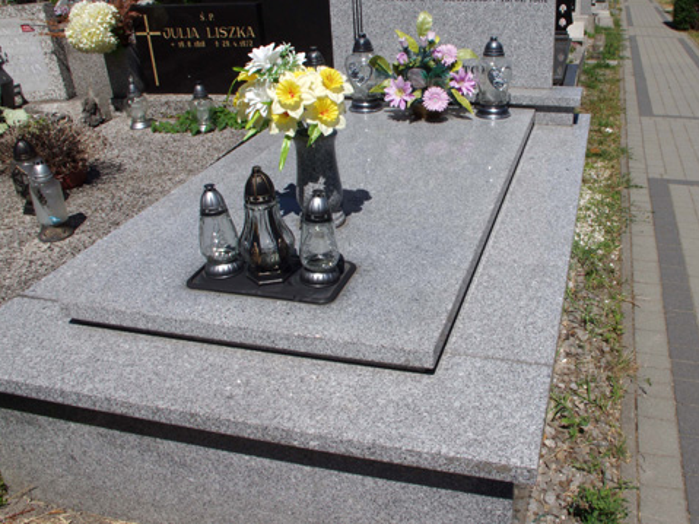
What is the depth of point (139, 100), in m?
3.58
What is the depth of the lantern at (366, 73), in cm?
316.6
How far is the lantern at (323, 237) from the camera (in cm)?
199.4
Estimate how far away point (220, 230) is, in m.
1.76
